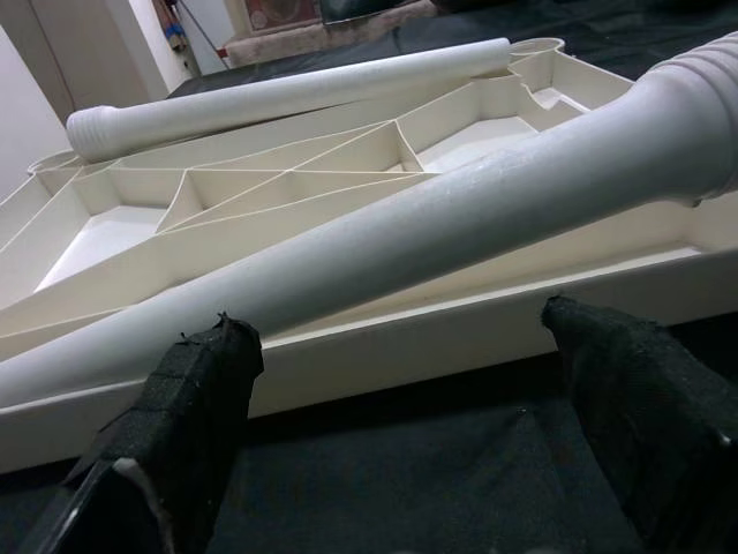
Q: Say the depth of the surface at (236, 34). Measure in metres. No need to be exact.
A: 1.04 metres
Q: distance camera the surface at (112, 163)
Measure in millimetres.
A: 409 millimetres
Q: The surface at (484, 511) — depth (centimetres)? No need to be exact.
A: 14 centimetres
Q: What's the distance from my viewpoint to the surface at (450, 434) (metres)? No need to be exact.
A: 0.17 metres
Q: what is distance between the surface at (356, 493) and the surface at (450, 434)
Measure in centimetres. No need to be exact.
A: 4 centimetres
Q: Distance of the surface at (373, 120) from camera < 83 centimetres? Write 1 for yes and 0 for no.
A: 1
